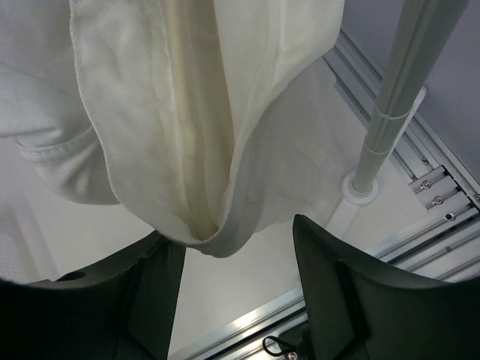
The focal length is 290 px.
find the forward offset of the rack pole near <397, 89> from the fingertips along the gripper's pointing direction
5.0 centimeters
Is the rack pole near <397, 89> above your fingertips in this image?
yes
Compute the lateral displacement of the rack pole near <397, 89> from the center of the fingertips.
8.0 centimeters to the right
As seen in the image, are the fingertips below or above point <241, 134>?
below
